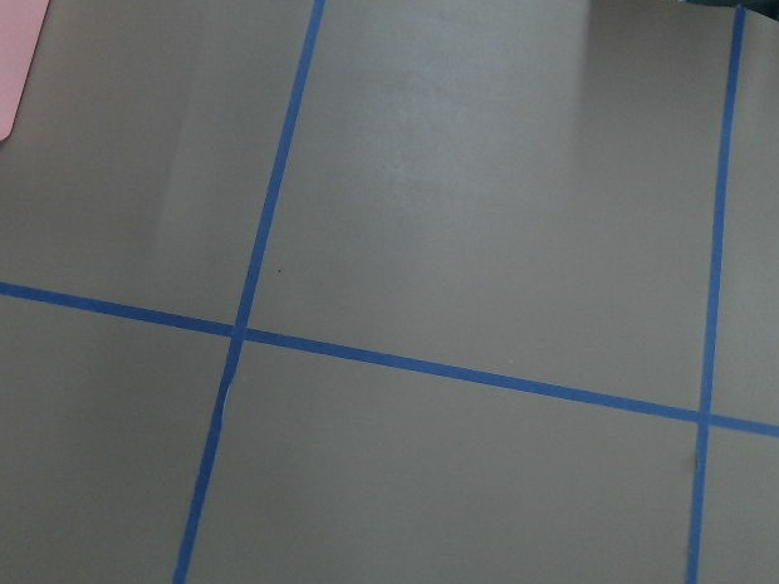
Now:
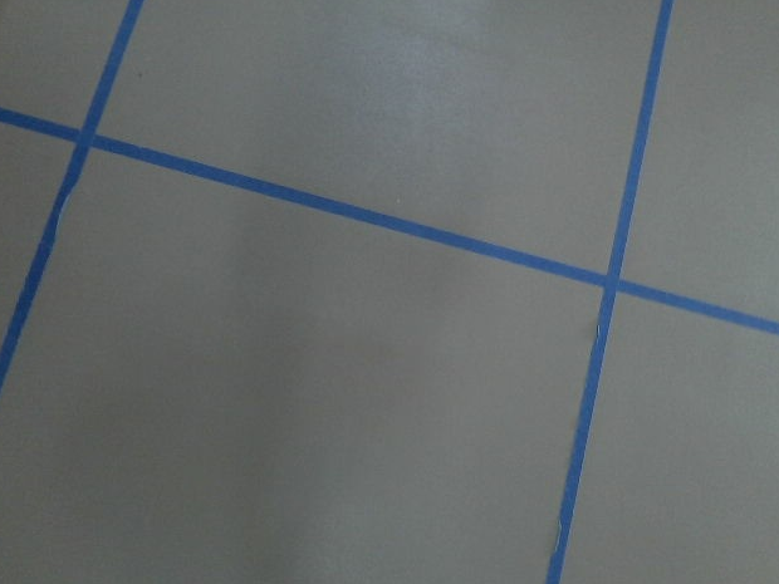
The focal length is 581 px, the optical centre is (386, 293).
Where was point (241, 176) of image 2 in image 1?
[373, 353]
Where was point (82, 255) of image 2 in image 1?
[245, 438]
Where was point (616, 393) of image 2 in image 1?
[718, 520]
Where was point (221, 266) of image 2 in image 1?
[364, 437]
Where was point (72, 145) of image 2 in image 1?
[228, 340]
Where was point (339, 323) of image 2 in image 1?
[470, 478]
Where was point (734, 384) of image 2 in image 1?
out of view
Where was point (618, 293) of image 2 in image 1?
[711, 427]
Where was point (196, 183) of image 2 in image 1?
[336, 364]
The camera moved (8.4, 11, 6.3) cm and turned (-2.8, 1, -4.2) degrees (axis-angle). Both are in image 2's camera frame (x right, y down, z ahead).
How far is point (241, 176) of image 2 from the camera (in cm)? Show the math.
Same point in image 1: (373, 353)
Lens distortion: small
With the camera's turn undone = (373, 353) rotated by (2.8, -1, 4.2) degrees = (360, 323)
Disparity in y = 323 - 176 = 147 px
Pixels from centre = 323 - 293 = 30 px
Depth = (focal length * move down - pixels from centre * move ahead) / disparity = (581 * 11 - 30 * 6.3) / 147 = (6391 - 189) / 147 = 6202 / 147 = 42.2 cm
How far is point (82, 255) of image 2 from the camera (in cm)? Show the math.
Same point in image 1: (245, 438)
Lens distortion: small
With the camera's turn undone = (245, 438) rotated by (2.8, -1, 4.2) degrees = (227, 398)
Disparity in x = 227 - 82 = 145 px
Pixels from centre = 227 - 386 = -159 px
Depth = (focal length * move right - pixels from centre * move ahead) / disparity = (581 * 8.4 - (-159) * 6.3) / 145 = (4880.4 - (-1001.7)) / 145 = 5882.1 / 145 = 40.6 cm
